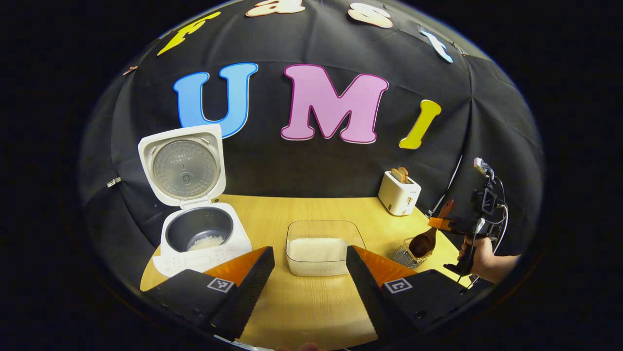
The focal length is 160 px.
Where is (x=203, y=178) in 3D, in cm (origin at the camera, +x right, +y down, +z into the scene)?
(-30.3, -0.5, 36.3)

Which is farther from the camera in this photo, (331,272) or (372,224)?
(372,224)

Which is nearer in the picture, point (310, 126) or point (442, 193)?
point (310, 126)

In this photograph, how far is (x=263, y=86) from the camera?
1.275 ft

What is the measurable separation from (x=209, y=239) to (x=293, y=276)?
28.2cm

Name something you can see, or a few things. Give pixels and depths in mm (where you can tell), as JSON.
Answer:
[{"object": "wire holder", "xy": [406, 253]}, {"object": "table", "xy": [311, 209], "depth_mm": 679}, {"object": "spoon", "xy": [428, 236]}]

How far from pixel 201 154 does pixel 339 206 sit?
0.606 meters

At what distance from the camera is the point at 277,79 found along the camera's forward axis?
0.379m

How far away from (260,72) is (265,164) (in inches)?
15.16

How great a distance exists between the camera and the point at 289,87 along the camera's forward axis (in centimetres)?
40.4

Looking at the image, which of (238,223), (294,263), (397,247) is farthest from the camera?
(397,247)

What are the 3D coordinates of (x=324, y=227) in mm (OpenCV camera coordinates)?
(41, 161, 446)

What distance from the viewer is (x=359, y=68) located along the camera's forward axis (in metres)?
0.366

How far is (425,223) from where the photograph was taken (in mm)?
576

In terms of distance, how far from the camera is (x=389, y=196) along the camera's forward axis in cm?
66.3

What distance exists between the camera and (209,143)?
32.8 cm

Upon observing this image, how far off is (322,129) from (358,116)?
0.137 metres

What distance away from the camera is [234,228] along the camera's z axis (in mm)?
333
